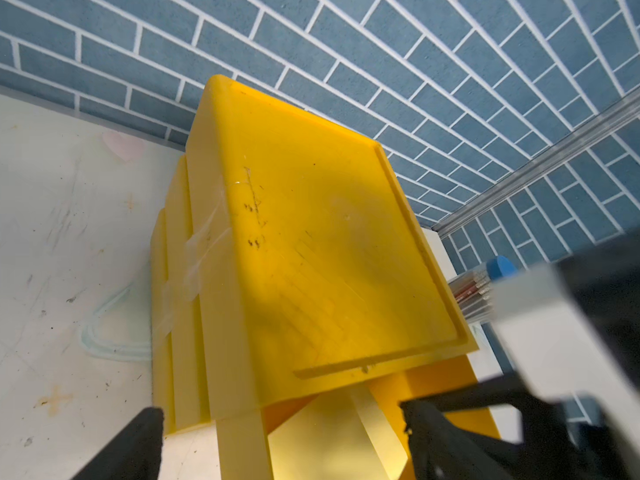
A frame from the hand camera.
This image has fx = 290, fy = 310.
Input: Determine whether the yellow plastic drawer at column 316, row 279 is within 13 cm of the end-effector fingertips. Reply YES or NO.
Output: YES
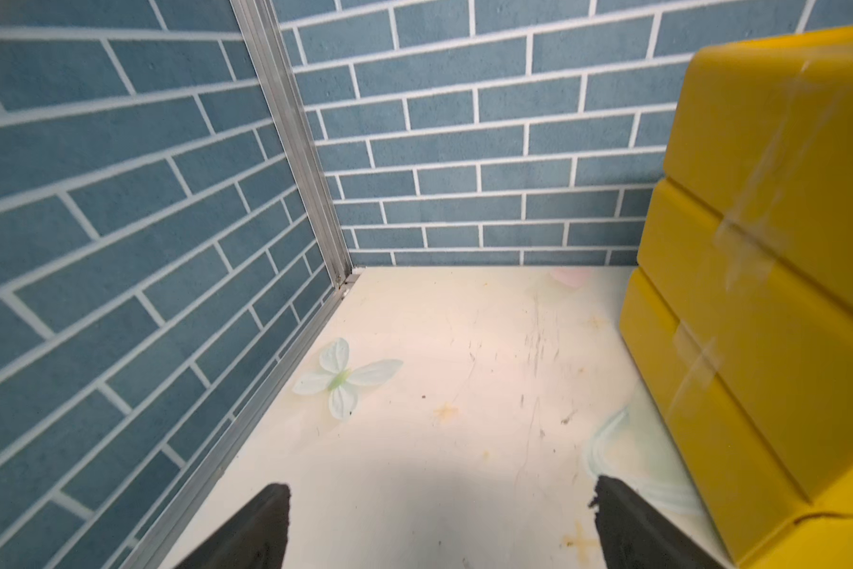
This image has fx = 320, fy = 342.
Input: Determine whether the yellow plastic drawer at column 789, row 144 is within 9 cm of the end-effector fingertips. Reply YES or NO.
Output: NO
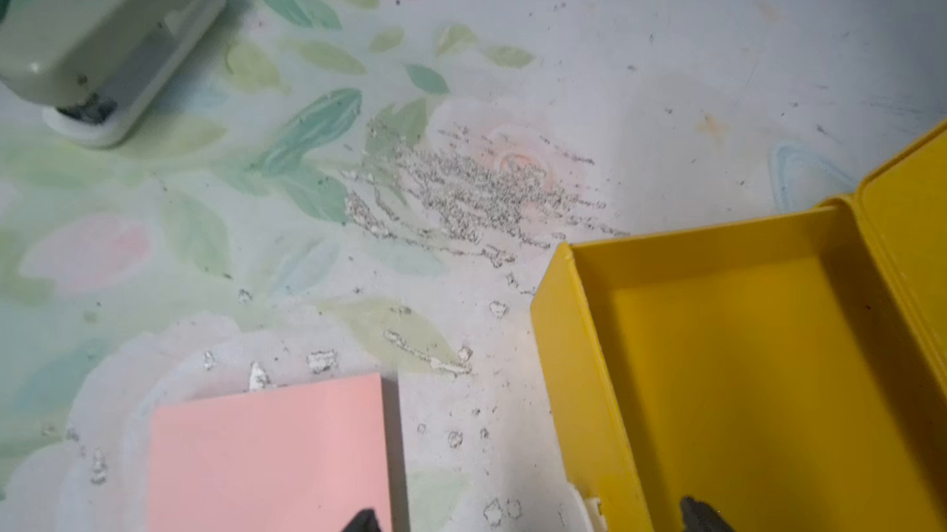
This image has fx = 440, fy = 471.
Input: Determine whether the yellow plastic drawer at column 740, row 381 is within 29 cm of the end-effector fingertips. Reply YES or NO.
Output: YES
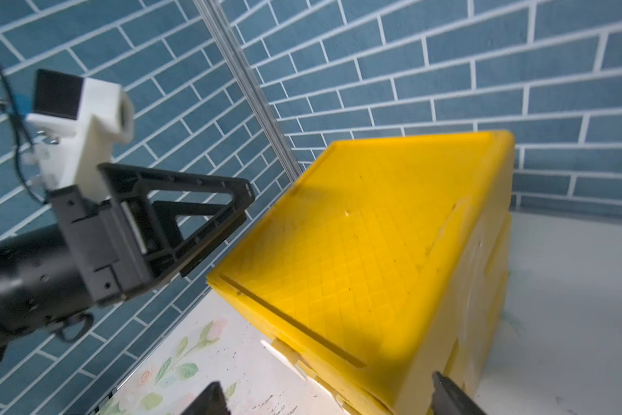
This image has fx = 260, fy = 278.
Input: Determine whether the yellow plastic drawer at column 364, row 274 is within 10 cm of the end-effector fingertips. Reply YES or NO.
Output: YES
